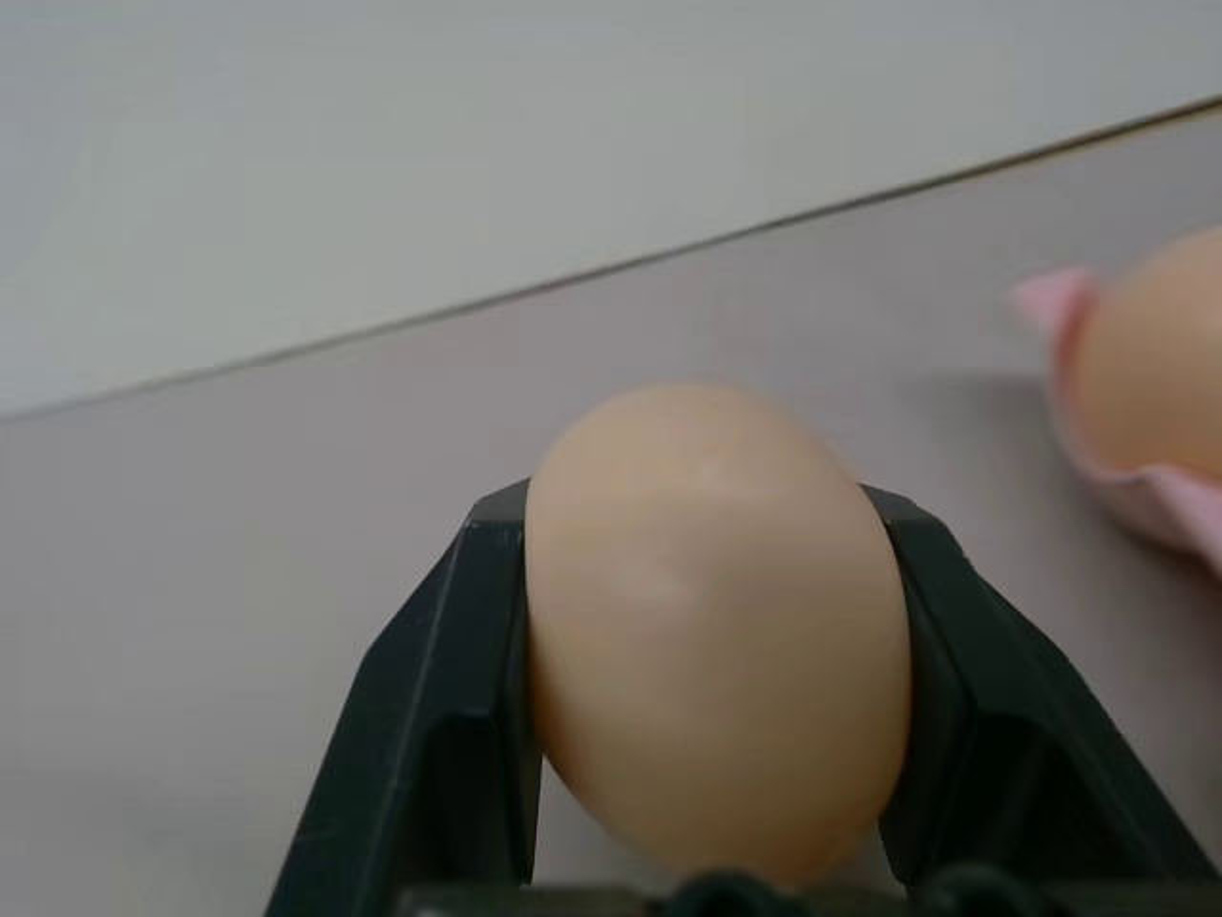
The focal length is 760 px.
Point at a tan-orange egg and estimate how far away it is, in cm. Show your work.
Location: (718, 619)
Edge pixels: (531, 643), (905, 626)
Span in pixels = √((905 − 531)² + (643 − 626)²) = 374 px
Real span ≈ 3.3 cm
Distance from the camera = focal length × real span / span in pixels = 760 × 3.3 / 374 = 6.7 cm
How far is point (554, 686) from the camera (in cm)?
6.7
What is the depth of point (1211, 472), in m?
0.082
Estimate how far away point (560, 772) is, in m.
0.071
